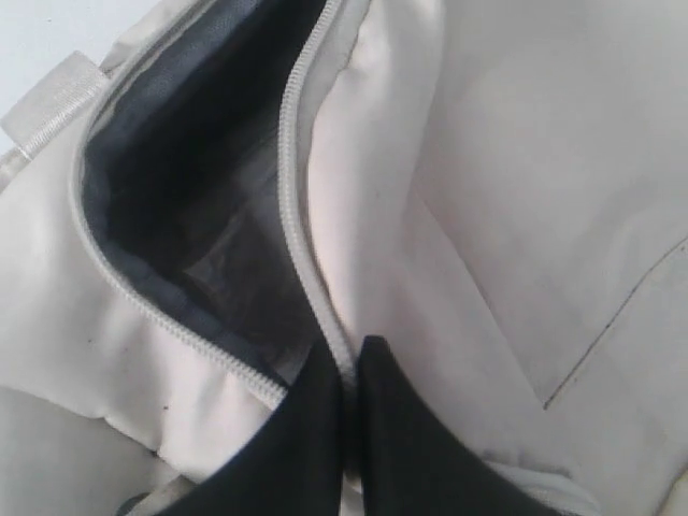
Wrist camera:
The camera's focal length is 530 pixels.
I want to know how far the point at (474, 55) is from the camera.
242 mm
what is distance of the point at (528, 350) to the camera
225 mm
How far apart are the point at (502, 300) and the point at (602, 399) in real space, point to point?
58 mm
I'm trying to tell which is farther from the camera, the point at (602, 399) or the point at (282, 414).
the point at (602, 399)
